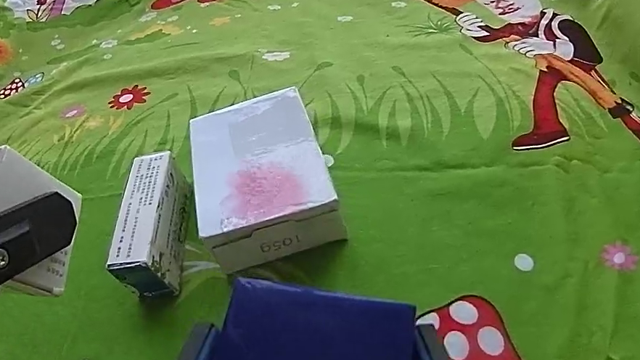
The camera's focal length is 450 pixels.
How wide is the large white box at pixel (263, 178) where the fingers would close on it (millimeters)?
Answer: 66 mm.
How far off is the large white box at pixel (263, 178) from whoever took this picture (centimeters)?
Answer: 21.2 cm.
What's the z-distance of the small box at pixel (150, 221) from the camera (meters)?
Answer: 0.209 m.
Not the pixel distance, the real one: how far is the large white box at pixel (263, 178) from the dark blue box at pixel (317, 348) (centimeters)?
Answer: 12.2 cm.
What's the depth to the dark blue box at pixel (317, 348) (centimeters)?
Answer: 10.3 cm.
